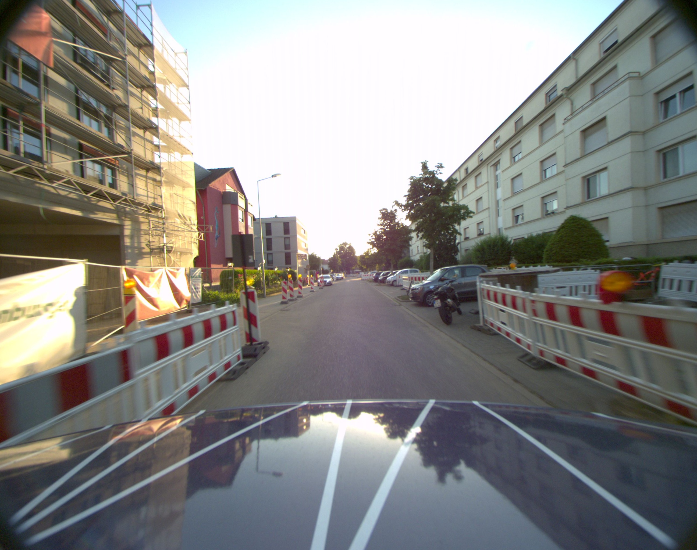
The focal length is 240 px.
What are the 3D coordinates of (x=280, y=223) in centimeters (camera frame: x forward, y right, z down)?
(4694, -1334, -1046)

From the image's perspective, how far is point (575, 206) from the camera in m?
16.7

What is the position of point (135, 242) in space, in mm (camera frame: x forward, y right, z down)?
(11984, -10501, -1712)

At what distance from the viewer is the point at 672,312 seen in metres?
6.58

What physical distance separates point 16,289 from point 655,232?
23129 mm

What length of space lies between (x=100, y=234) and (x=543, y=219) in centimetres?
2920

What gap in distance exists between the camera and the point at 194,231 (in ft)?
47.7

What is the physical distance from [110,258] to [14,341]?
477 inches

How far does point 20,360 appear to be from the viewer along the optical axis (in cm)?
345

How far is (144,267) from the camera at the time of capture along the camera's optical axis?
40.9 feet

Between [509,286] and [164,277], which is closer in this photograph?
[509,286]

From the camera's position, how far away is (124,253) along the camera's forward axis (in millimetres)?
11403

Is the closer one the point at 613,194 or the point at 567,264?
the point at 567,264

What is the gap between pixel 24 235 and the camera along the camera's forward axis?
33.9ft

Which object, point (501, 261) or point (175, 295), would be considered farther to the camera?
point (501, 261)

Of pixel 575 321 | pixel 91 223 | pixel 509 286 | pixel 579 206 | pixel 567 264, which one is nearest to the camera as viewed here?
pixel 575 321

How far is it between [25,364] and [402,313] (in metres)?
8.98

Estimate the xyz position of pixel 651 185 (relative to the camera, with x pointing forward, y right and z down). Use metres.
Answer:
(13.06, 16.11, -4.93)

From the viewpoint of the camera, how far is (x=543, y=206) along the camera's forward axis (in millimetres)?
20539

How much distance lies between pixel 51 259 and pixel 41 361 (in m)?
12.8

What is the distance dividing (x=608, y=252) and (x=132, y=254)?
76.0 feet

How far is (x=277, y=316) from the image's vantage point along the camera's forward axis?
33.6ft

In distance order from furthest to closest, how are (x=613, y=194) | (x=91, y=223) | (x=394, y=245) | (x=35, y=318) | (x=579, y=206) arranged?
1. (x=394, y=245)
2. (x=579, y=206)
3. (x=613, y=194)
4. (x=91, y=223)
5. (x=35, y=318)
